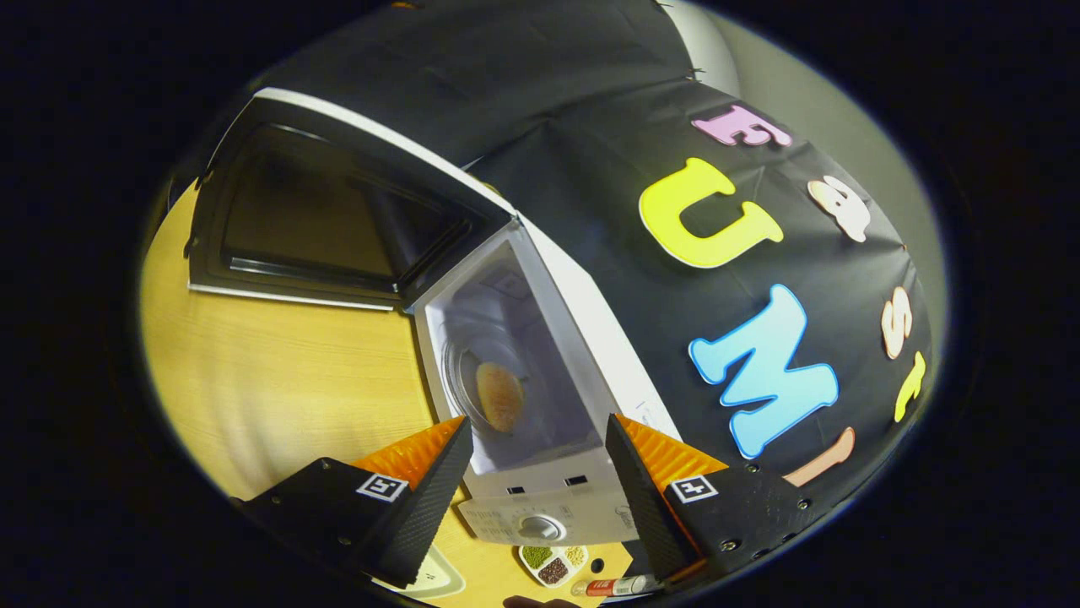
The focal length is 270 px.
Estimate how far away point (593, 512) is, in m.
0.146
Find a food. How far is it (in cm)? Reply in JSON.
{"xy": [500, 396], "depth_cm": 33.5}
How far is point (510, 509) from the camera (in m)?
0.177
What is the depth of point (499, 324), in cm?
47.2
